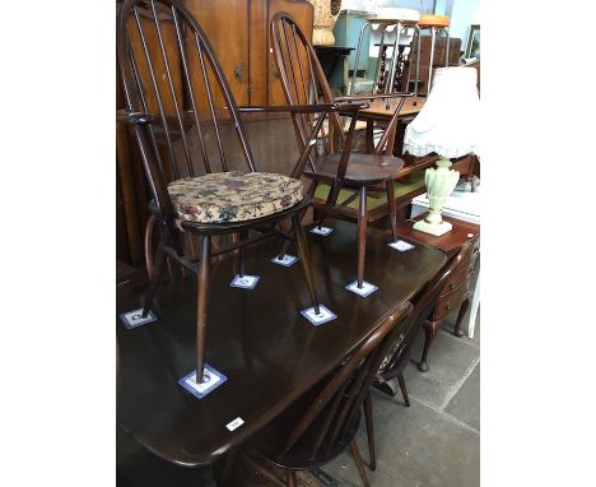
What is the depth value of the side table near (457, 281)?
Approximately 2.125 meters.
